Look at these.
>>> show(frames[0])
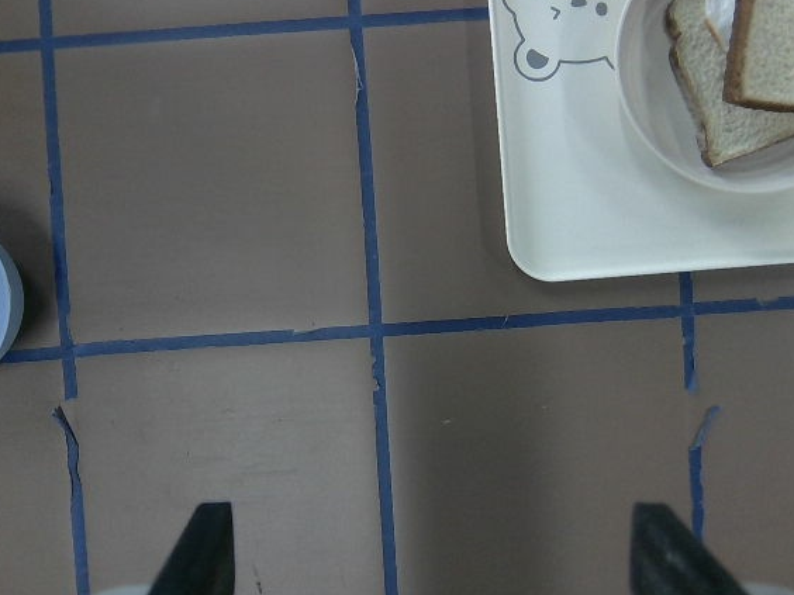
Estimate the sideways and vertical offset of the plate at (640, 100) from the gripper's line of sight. 188 millimetres right, then 160 millimetres up
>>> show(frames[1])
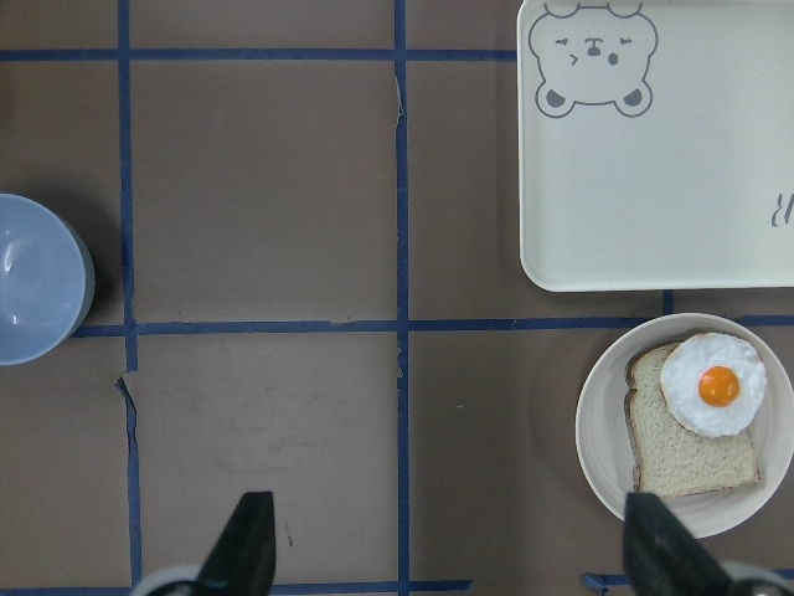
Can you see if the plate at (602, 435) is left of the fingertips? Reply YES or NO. NO
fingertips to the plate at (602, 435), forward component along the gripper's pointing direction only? 344 millimetres
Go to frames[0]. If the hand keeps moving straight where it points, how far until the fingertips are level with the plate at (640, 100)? 364 millimetres
